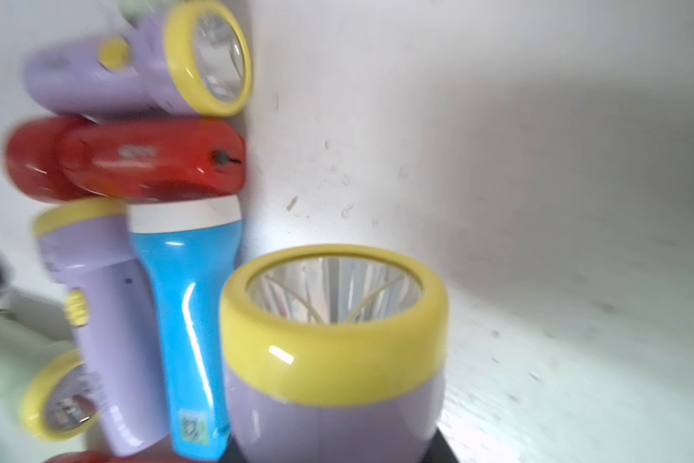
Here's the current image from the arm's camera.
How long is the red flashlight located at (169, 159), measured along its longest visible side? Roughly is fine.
roughly 122 millimeters

